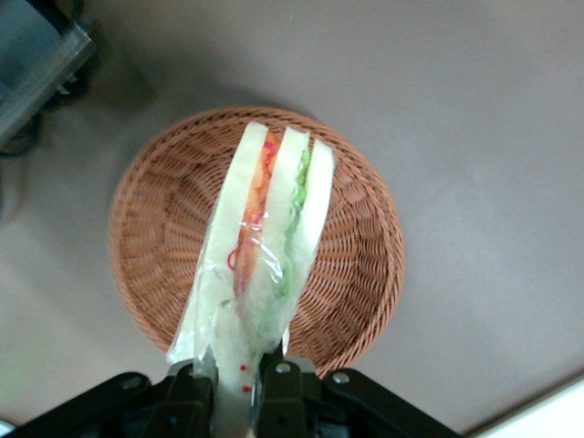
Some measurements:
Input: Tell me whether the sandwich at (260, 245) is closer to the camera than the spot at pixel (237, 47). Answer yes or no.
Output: yes
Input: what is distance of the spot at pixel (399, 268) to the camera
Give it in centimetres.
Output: 33.1 cm
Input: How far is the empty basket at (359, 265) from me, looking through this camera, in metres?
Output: 0.380 m
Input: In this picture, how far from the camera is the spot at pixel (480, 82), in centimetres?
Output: 33.6 cm
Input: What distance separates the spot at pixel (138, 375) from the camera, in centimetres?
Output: 11.1 cm
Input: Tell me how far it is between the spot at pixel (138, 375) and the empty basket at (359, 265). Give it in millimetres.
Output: 294 mm
